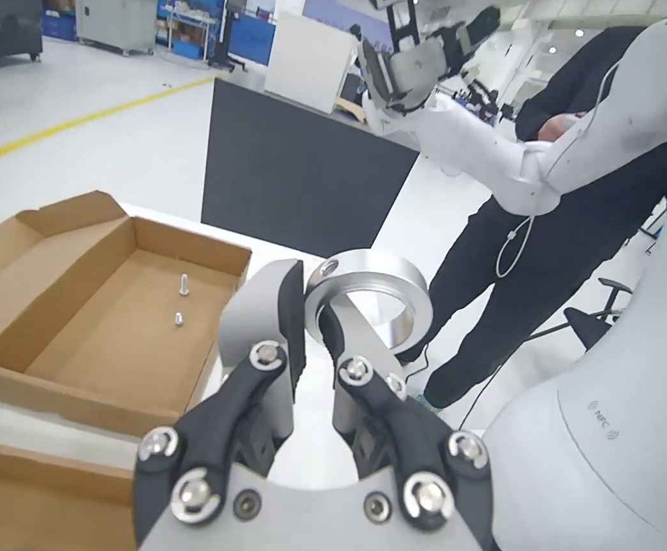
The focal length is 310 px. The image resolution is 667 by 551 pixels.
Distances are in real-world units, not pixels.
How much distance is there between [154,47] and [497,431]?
6.930 meters

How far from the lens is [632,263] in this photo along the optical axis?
365.9cm

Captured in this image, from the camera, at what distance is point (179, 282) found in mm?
507

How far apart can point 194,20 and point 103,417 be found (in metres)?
6.661

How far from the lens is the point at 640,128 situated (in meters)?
0.351

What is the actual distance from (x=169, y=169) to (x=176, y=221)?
2064 mm

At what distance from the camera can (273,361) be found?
0.083 metres

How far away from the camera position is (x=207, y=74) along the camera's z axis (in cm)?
514.9

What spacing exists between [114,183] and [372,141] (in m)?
1.808

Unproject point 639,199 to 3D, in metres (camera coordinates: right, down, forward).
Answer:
(0.680, -0.170, 0.686)

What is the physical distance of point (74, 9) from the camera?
4.086 m

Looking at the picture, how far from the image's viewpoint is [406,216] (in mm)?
3123

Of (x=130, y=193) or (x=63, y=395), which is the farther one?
(x=130, y=193)

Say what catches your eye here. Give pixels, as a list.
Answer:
- silver metal ring (370, 306)

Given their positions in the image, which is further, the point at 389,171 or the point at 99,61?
the point at 99,61

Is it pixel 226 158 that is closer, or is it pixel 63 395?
pixel 63 395

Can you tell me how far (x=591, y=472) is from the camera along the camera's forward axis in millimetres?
284

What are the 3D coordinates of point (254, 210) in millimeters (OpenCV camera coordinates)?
(-328, -271, 1273)
